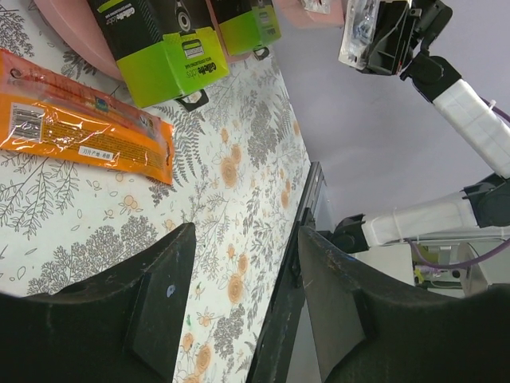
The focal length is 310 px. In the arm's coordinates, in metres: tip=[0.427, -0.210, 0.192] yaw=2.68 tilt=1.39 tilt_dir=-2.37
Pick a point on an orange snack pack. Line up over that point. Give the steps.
Orange snack pack: pixel (56, 117)
Going straight down, the gripper lands at: (43, 252)
Gap right in the image ≈ -0.024 m (measured in the arm's xy plane; from this camera angle, the point appears right of the landing spot)
Gap up in the image ≈ 0.094 m
Image right, in the arm's axes = (cos(yaw), sin(yaw)) = (cos(2.68), sin(2.68)) = (-0.895, 0.445)
Image up, in the arm's axes = (-sin(yaw), cos(yaw)) = (-0.445, -0.895)
Move = gap right × image right + gap up × image up = -0.024 × (-0.895, 0.445) + 0.094 × (-0.445, -0.895) = (-0.020, -0.095) m
Goal = tip + move = (0.427, -0.210) + (-0.020, -0.095) = (0.407, -0.305) m
Distance to move = √((-0.020)² + (-0.095)²) = 0.097 m
Lined up to begin with (within 0.02 m)? 0.097 ≥ 0.02, so no
